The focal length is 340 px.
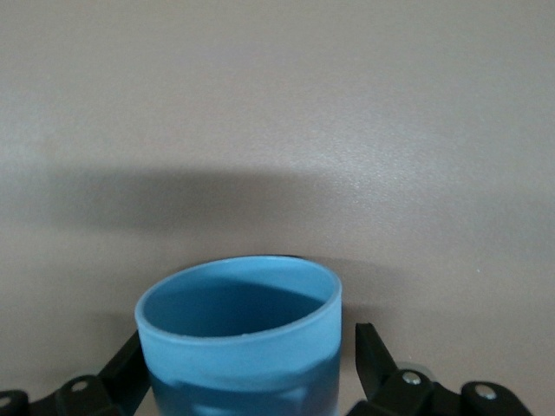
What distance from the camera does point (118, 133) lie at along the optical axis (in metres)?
0.17

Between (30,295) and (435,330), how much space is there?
0.21 metres

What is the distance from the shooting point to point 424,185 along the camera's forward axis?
16.6 cm

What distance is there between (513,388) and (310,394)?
13.0 centimetres

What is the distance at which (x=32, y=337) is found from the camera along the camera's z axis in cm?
17.5

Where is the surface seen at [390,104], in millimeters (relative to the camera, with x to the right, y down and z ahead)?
(54, -51, 163)

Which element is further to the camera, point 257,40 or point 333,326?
point 257,40

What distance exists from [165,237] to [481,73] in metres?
0.17

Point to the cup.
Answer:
(238, 334)

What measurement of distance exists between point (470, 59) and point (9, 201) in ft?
0.79

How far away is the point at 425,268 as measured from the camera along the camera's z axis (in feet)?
0.56

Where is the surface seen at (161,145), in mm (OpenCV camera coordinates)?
(-58, -32, 166)

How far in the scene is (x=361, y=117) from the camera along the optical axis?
16.3cm

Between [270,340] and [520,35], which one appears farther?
[520,35]

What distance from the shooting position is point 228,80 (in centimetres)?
16.3

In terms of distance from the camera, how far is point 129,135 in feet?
0.54

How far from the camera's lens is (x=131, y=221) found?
169mm

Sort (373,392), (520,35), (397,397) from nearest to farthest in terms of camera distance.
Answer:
(397,397) < (373,392) < (520,35)
